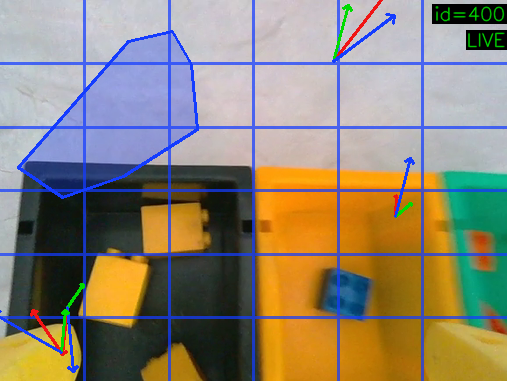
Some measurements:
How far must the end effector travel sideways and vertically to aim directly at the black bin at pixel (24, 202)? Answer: left: 11.2 centimetres, up: 0.2 centimetres
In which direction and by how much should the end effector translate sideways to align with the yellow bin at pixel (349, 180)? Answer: right: 6.0 centimetres
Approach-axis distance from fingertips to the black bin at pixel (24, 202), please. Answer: 8.8 centimetres
